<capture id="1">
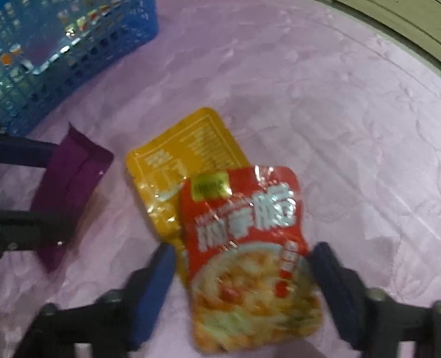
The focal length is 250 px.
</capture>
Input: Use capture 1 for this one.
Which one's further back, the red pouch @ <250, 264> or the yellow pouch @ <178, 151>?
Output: the yellow pouch
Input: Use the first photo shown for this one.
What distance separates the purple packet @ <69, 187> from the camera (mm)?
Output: 121 millimetres
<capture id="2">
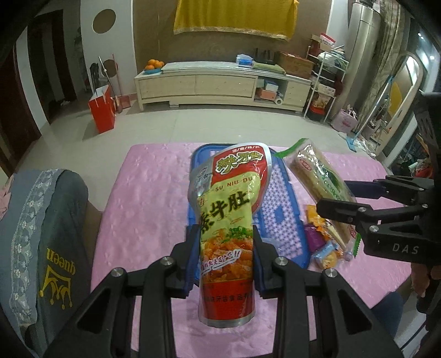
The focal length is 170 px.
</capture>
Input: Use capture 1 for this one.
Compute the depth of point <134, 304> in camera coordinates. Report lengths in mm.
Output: 70 millimetres
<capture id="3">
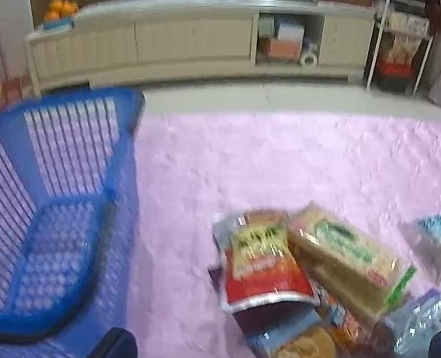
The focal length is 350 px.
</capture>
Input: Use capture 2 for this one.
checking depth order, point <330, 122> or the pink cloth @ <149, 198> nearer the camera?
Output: the pink cloth @ <149, 198>
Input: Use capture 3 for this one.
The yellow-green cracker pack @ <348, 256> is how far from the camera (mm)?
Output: 271 millimetres
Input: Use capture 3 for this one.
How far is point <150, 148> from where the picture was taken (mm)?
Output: 466 millimetres
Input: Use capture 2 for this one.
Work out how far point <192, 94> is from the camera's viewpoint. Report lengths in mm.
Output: 1365 millimetres
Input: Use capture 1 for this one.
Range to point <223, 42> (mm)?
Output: 193 millimetres
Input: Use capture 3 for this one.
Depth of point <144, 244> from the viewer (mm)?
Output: 334 millimetres
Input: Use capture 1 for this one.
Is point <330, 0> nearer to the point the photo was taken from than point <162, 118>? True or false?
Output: false
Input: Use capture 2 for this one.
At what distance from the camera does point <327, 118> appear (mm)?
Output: 1558 millimetres
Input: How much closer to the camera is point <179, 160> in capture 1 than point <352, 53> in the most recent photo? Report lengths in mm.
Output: 1411 millimetres
